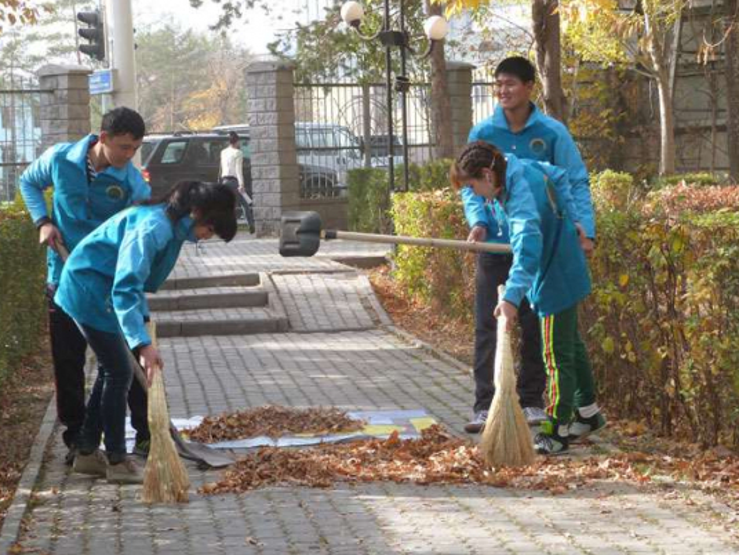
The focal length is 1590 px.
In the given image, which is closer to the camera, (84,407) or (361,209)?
(84,407)

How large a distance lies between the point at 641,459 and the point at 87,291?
283 cm

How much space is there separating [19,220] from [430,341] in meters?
3.82

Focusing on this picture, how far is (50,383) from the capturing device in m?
12.3

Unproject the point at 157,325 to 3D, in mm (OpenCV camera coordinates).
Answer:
(-2037, 458, 15267)

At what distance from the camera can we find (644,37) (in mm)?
27522

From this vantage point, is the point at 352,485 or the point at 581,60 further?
the point at 581,60

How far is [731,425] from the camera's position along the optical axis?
781 cm

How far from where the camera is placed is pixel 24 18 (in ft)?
88.9

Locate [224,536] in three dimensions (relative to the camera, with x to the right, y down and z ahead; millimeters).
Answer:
(-593, 1054, 6467)

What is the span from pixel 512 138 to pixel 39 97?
1875 centimetres

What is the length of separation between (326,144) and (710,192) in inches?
425

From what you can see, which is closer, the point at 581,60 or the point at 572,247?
the point at 572,247

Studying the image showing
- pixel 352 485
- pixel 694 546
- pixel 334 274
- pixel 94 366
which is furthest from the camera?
pixel 334 274

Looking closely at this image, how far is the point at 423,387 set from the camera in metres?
11.2

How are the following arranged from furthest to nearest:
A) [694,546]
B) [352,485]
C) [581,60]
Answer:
[581,60], [352,485], [694,546]

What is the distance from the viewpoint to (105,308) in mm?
7554

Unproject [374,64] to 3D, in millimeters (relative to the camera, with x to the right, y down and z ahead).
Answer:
(111, -4913, 36655)

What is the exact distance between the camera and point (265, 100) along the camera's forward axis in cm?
2760

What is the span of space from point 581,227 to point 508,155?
0.58 m

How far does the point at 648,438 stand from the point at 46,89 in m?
19.3

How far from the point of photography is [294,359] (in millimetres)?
13251

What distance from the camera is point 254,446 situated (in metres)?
8.62
